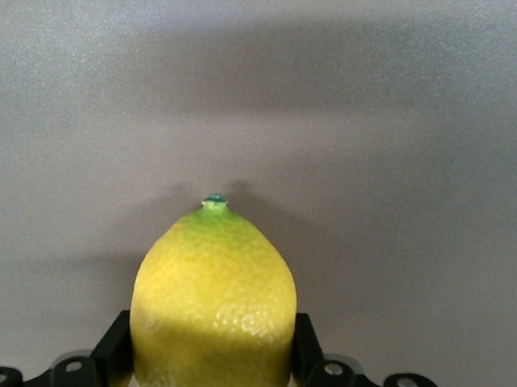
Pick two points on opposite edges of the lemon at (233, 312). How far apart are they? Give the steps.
Physical size ≈ 5.8 cm
Opposite edges: (130, 312), (295, 312)
Apparent size = 295 - 130 = 165 px
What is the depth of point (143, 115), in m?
0.148
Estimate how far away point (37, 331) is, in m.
0.179
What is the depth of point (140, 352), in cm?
12.9
